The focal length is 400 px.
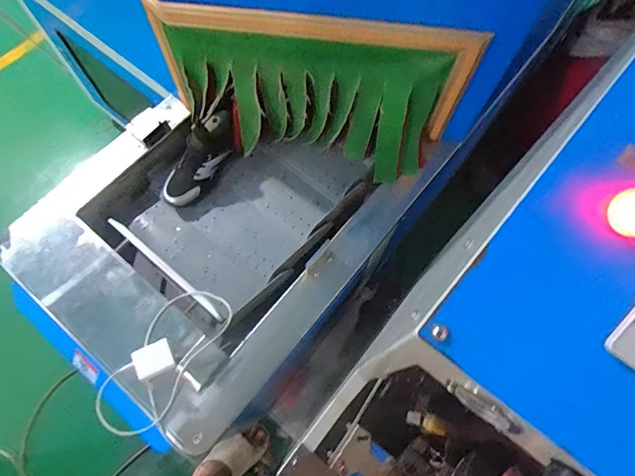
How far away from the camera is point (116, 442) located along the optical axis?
4.097 ft

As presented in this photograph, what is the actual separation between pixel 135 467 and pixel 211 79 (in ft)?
3.786

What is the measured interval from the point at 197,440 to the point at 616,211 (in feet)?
2.182

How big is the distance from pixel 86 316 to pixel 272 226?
387 mm

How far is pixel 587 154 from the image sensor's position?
0.812 feet

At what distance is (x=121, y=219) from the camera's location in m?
0.832

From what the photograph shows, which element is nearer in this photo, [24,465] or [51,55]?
[24,465]

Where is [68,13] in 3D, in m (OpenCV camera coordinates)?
(-0.681, -0.617, 1.108)

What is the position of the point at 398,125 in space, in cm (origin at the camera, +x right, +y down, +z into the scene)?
(16.0, -22.2, 80.1)

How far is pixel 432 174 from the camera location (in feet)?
2.872

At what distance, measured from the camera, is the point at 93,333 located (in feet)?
2.420

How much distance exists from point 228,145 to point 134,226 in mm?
260

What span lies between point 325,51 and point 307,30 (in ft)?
0.182

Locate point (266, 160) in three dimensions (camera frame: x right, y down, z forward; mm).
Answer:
(-111, -168, 879)

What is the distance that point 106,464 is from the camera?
123.0cm

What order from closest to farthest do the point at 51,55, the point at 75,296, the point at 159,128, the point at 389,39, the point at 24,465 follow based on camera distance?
the point at 389,39, the point at 75,296, the point at 159,128, the point at 24,465, the point at 51,55

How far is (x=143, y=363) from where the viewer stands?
2.250ft

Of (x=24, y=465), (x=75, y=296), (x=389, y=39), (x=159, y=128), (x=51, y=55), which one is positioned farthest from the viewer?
(x=51, y=55)

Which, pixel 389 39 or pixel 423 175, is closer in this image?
pixel 389 39

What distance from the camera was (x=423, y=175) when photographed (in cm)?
86.9

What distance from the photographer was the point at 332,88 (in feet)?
2.520

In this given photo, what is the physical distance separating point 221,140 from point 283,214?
0.647 ft
